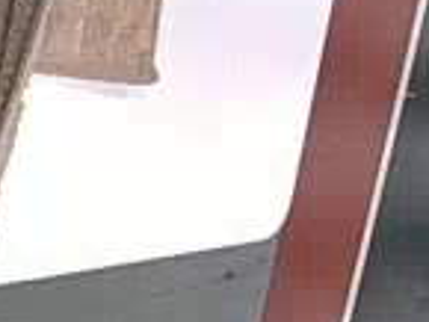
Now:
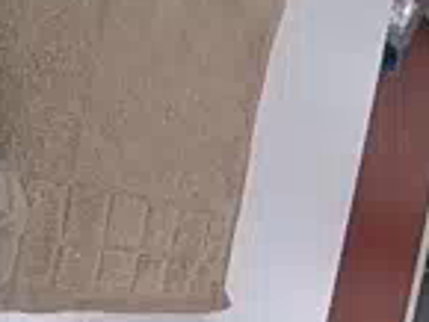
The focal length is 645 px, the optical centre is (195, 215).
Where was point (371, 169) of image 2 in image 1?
out of view
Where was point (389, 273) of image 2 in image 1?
[371, 96]
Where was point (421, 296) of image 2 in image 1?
[402, 123]
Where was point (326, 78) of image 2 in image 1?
out of view
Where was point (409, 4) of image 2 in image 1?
out of view
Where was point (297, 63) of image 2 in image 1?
out of view
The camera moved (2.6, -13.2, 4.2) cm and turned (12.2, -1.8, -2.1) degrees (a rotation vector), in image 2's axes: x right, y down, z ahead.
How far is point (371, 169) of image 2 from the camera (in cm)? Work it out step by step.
Same point in image 1: out of view, so can't triangulate
Depth ≈ 242.7 cm
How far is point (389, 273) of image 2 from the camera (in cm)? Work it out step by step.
Same point in image 1: (371, 96)
Lens distortion: small
Corrected for the turn = (371, 96) rotated by (-12.2, 1.8, 2.1) degrees = (392, 241)
Shift in y = 241 − 273 = -32 px
Pixels from centre = 241 − 215 = 26 px
Depth = (focal length × move down − pixels from centre × move ahead) / shift = (645 × (-13.2) − 26 × 4.2) / (-32) = (-8514 − 109.2) / (-32) = -8623.2 / (-32) = 269.5 cm
